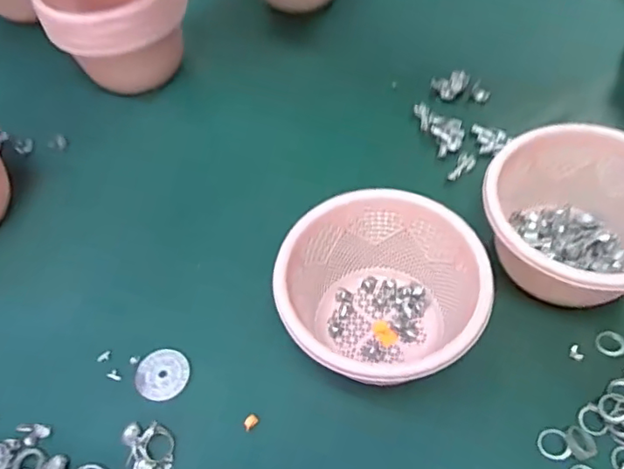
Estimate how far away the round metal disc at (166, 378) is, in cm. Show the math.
Endpoints: (135, 374), (190, 374)
Real size ≈ 4.5 cm
Size in pixels = 190 − 135 = 55 px
Focal length ≈ 570 px
Distance from the camera = focal length × real size ÷ size in pixels = 570 × 4.5 ÷ 55 = 46.6 cm
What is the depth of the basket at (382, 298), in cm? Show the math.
Endpoints: (272, 287), (493, 287)
Real size ≈ 17.0 cm
Size in pixels = 493 − 272 = 221 px
Distance from the camera = focal length × real size ÷ size in pixels = 570 × 17.0 ÷ 221 = 43.8 cm
